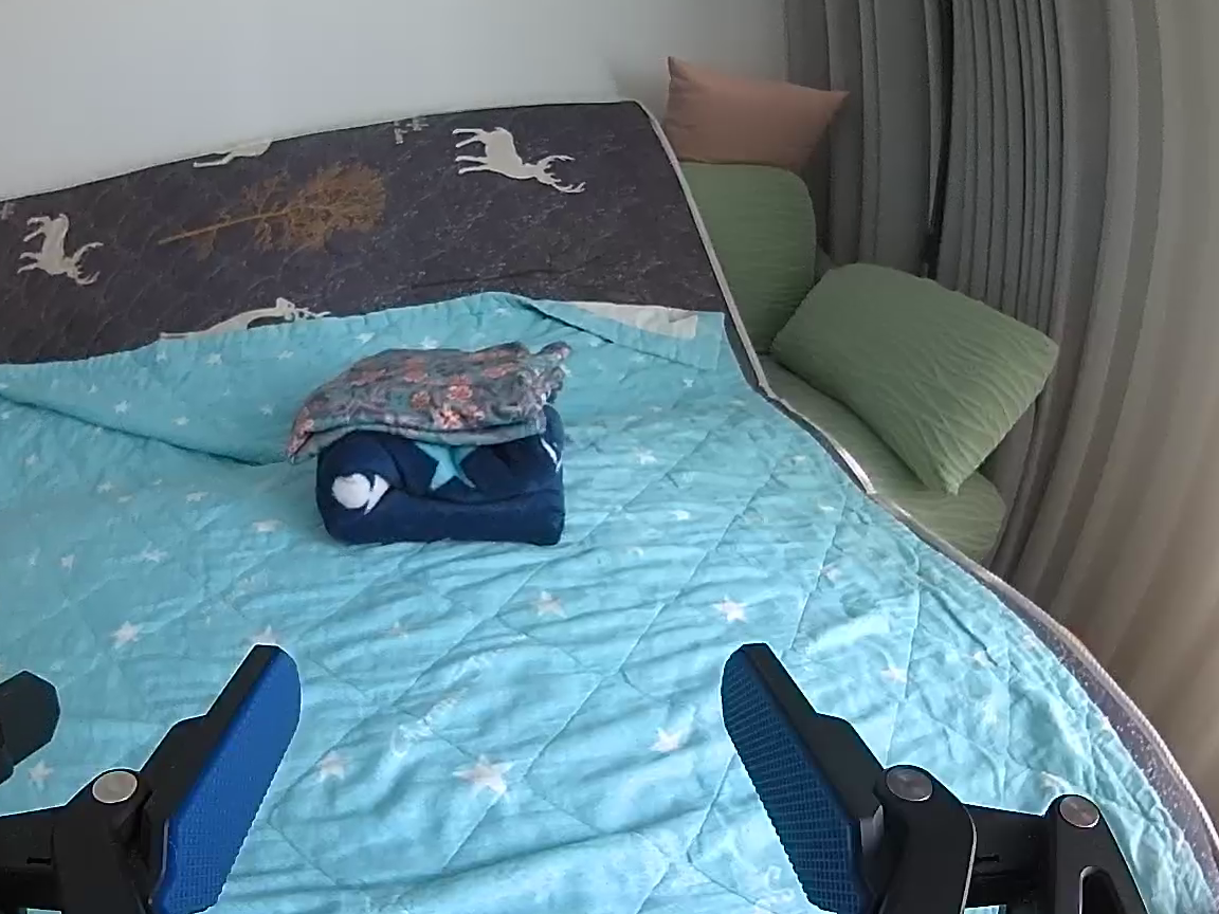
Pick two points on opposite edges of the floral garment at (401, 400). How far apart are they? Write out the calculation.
True span ≈ 21.8 cm
Edge pixels: (300, 408), (561, 388)
Apparent span = √((561 − 300)² + (408 − 388)²) = 262 px
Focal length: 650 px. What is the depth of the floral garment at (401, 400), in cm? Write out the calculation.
Distance = focal length × true span ÷ apparent span = 650 × 21.8 ÷ 262 = 54.1 cm
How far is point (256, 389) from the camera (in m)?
0.866
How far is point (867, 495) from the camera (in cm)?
70.2
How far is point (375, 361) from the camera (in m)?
0.613
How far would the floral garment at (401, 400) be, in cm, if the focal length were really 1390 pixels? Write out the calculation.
Distance = focal length × true span ÷ apparent span = 1390 × 21.8 ÷ 262 = 115.7 cm
